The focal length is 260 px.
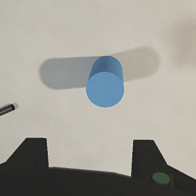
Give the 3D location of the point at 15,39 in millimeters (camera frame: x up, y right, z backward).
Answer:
(42, -59, -186)

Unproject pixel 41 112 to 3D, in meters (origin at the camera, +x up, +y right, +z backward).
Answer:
(-0.012, -0.045, -0.207)

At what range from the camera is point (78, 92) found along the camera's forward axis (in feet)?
0.651

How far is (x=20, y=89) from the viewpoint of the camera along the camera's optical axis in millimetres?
201

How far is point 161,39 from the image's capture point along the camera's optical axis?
17.9cm

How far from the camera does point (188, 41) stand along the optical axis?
0.584 feet

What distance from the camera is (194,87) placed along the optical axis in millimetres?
191

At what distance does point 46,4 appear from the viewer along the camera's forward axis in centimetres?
17.5

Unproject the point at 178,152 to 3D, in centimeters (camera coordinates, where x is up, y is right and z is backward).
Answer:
(-4.6, 6.8, -21.4)

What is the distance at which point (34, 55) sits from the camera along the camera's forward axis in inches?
7.45

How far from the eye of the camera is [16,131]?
0.709ft

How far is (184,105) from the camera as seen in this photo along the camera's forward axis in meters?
0.197
